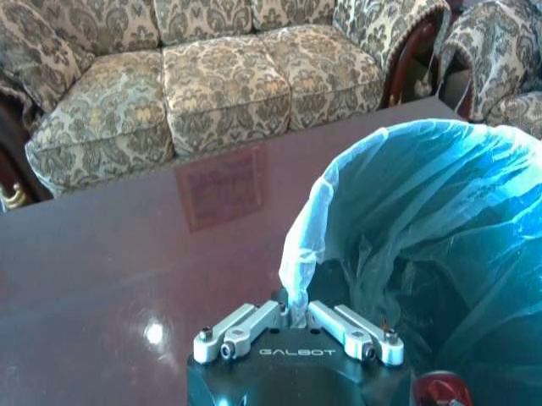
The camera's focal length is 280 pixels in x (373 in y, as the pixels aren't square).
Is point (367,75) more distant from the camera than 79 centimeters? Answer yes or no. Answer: Yes
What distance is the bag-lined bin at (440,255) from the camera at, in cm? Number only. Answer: 28.7
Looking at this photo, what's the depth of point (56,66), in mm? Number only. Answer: 1160
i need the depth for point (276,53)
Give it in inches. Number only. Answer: 57.9
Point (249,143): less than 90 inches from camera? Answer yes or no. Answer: Yes
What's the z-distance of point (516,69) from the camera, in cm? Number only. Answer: 121.6
